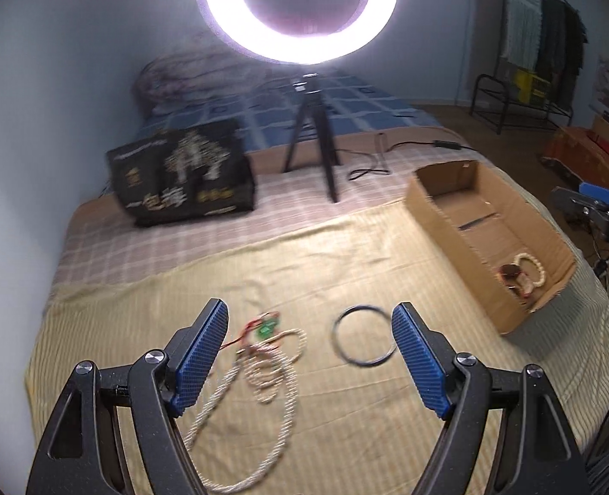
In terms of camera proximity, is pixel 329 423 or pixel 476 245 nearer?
pixel 329 423

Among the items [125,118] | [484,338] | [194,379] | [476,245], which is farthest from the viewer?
[125,118]

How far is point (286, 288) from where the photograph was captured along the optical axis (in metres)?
0.315

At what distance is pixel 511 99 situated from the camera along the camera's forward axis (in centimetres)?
129.5

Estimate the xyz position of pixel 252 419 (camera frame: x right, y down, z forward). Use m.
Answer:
(-0.051, 0.168, 0.215)

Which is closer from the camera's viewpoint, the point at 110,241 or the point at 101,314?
the point at 101,314

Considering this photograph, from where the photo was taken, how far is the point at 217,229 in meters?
0.390

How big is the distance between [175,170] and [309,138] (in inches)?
14.32

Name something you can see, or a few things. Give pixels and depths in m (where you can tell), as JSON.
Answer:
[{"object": "small red-and-green charm", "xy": [264, 329], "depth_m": 0.281}, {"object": "open cardboard box", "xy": [453, 239], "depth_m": 0.290}, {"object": "glaring ring light", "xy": [298, 11]}, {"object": "black printed bag", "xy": [186, 172], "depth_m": 0.358}, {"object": "long pale beaded necklace", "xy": [259, 394]}, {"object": "tripod", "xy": [323, 133], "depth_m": 0.382}]

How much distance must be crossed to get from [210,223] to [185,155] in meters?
0.114

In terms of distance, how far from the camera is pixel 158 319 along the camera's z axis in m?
0.287

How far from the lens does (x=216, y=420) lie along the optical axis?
212mm

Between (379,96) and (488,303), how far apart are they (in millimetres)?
900

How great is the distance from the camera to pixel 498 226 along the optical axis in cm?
35.2

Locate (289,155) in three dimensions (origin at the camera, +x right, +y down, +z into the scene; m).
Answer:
(-0.028, -0.167, 0.463)

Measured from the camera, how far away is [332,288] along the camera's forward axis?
31.1cm

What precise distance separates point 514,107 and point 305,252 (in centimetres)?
266.4

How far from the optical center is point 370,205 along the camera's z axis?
410 millimetres
